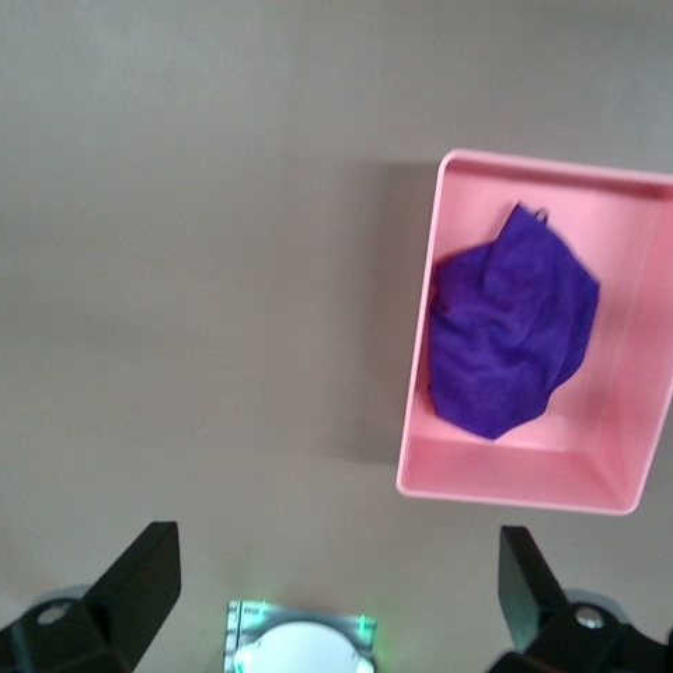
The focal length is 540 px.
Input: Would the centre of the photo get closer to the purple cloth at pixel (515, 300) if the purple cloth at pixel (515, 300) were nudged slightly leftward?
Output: Yes
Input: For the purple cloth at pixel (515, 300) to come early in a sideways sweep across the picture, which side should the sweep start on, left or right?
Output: Right
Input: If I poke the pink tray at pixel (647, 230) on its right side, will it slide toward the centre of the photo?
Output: Yes
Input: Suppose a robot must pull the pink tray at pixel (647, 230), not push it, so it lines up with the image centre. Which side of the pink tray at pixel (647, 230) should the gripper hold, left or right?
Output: Left
